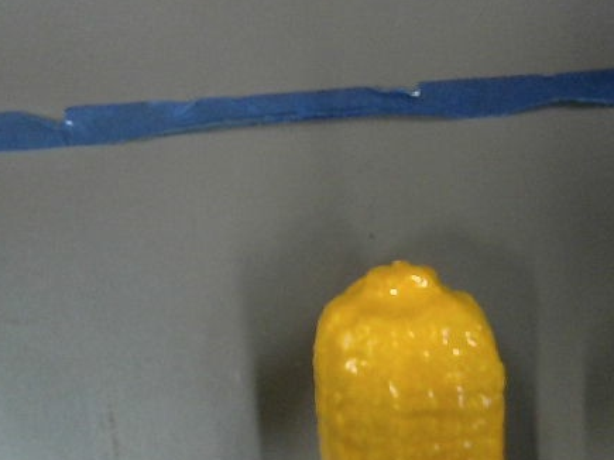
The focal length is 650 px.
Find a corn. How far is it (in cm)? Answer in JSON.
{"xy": [408, 364], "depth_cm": 13.5}
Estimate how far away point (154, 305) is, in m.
0.17
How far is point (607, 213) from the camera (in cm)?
17.2
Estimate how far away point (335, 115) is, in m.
0.17
